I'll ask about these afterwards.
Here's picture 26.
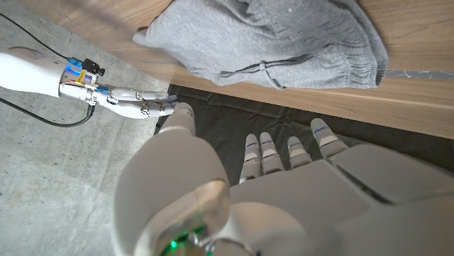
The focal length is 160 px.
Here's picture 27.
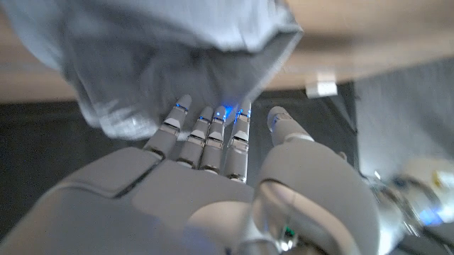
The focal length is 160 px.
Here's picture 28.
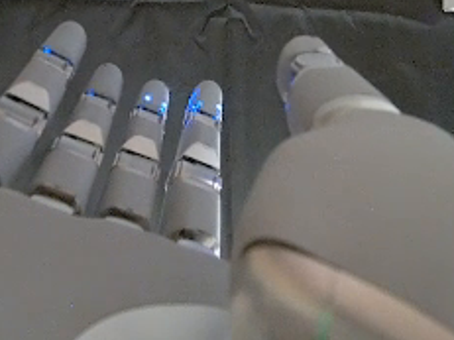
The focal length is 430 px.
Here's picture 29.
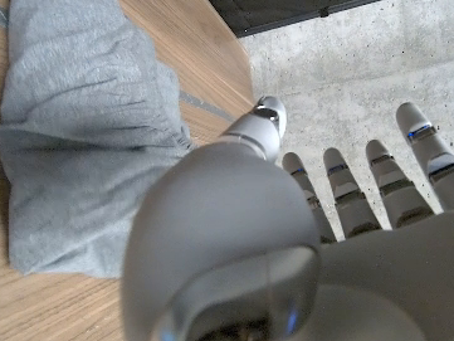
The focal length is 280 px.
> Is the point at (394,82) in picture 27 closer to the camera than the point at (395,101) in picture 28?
no
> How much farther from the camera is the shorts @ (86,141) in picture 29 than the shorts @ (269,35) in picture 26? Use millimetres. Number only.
81
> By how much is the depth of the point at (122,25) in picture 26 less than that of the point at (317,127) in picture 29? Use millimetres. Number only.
406
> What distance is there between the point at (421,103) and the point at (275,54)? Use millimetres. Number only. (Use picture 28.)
298
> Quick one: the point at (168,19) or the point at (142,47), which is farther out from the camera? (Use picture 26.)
point at (142,47)
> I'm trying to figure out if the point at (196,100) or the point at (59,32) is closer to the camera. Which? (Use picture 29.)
point at (59,32)
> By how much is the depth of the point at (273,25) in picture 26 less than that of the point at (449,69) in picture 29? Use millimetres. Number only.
526
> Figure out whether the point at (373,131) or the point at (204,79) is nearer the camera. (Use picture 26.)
point at (373,131)
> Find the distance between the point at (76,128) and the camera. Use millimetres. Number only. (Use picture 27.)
446
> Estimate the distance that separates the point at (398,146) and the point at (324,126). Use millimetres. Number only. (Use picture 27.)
1279
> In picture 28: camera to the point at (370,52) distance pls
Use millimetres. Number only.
666
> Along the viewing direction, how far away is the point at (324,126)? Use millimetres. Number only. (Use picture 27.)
860
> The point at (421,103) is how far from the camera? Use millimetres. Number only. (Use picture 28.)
740
